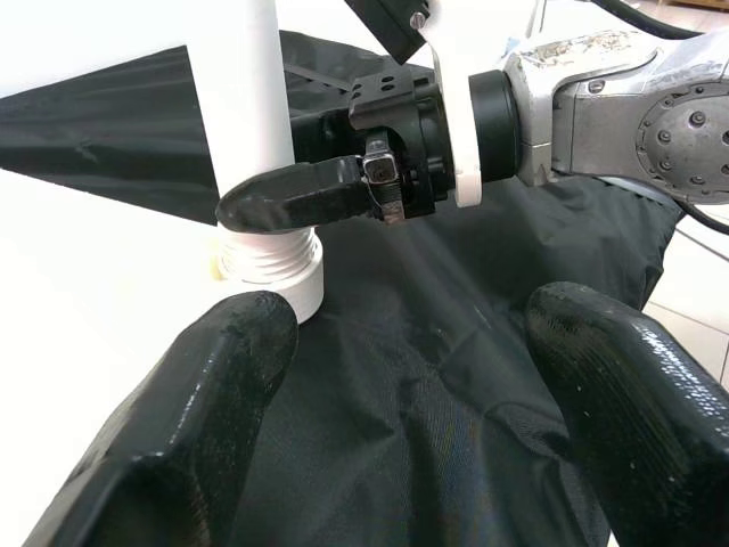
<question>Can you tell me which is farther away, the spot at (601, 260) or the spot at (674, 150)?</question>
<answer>spot at (601, 260)</answer>
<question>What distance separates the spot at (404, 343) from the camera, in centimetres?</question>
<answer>27.0</answer>
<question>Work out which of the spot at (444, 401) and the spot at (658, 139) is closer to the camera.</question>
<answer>spot at (658, 139)</answer>
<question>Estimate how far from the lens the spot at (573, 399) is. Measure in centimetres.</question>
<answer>8.2</answer>
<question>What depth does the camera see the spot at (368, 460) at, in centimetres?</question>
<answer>21.8</answer>
